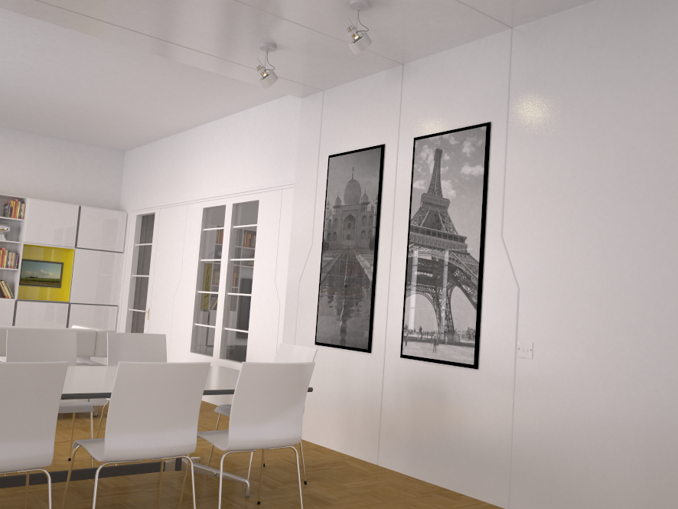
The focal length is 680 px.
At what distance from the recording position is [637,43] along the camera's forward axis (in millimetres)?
4083

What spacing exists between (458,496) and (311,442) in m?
1.83

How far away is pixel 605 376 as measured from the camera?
403 centimetres

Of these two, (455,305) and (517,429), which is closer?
(517,429)

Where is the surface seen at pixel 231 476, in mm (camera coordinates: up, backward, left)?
(-1422, -4376, 689)

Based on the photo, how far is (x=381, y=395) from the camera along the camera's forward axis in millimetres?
5532

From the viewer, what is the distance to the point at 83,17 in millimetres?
5228

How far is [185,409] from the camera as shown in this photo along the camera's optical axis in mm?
3423

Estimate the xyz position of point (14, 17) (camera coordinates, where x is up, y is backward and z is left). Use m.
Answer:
(2.02, -5.77, 2.77)

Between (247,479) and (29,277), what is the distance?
6978 millimetres

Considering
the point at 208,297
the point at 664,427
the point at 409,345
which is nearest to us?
the point at 664,427

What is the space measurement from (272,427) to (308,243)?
301 centimetres

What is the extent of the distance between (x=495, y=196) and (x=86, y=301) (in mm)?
7472

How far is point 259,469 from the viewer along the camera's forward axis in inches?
200

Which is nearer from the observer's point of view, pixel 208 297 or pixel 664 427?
pixel 664 427

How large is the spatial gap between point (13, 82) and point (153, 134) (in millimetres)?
2305

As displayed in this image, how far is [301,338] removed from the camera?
255 inches

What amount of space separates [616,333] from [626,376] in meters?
0.25

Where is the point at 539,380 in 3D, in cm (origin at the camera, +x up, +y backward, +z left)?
(-81, -438, -130)

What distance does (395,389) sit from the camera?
5.41 metres

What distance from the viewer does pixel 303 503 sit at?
4308mm

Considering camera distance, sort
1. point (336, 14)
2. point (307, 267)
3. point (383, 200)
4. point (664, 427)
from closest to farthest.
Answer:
point (664, 427) < point (336, 14) < point (383, 200) < point (307, 267)

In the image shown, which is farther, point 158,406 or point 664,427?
point 664,427
